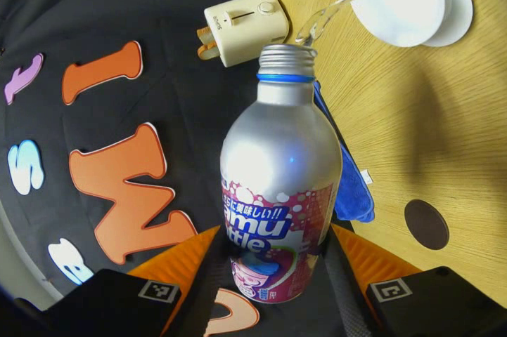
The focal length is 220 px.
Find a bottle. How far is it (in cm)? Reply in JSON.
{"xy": [280, 157], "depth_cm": 8.8}
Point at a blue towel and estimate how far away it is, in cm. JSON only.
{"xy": [361, 213], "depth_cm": 40.3}
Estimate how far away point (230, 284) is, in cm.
45.4
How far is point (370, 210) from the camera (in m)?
0.383
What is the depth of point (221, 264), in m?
0.109
